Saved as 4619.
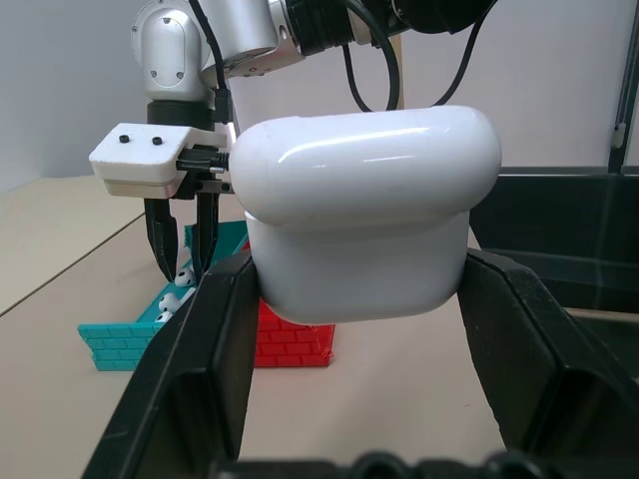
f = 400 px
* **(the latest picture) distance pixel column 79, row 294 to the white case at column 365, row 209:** 321 mm
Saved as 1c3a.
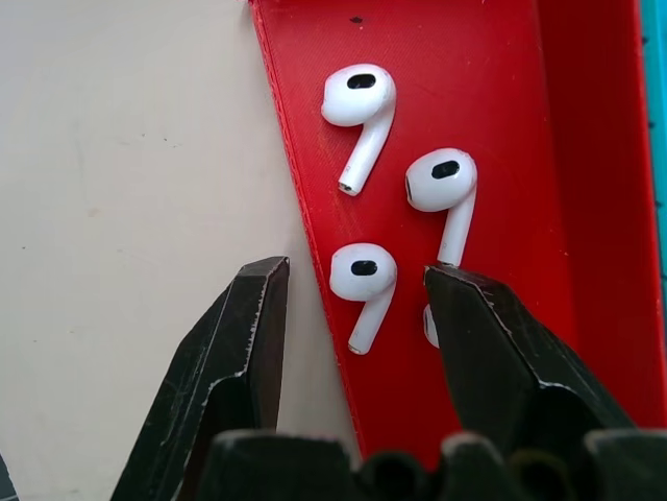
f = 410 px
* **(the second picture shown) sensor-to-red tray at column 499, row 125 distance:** 112 mm
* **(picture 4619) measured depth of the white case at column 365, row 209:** 70 mm
